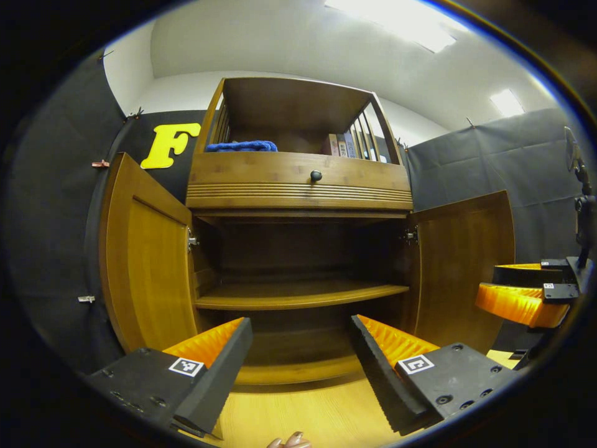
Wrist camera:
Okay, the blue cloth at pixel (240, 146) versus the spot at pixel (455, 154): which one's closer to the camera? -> The blue cloth at pixel (240, 146).
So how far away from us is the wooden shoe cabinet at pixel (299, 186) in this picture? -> 437 millimeters.
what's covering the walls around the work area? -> black fabric-like sheets
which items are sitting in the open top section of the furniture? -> blue cloth, a few books
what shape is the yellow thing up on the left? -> It's shaped like a capital letter F.
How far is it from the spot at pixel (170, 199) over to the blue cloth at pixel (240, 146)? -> 288 millimeters.
